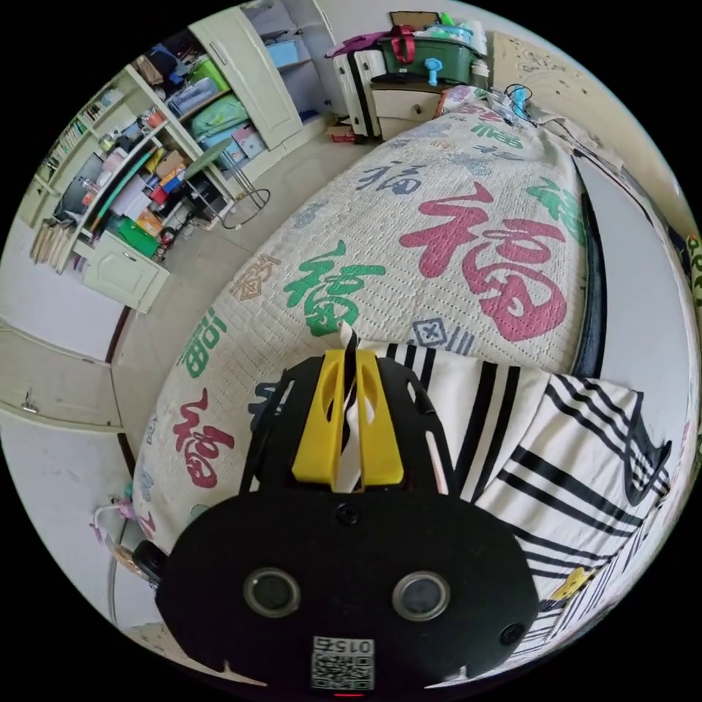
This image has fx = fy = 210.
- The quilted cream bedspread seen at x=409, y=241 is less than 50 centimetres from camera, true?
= Yes
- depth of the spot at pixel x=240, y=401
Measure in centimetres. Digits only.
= 21.8
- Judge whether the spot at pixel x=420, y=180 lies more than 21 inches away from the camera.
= No
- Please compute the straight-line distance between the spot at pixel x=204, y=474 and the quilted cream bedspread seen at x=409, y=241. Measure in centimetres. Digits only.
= 39.1
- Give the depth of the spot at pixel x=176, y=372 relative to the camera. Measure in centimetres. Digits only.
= 26.3
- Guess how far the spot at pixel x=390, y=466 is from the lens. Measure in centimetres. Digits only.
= 6.2
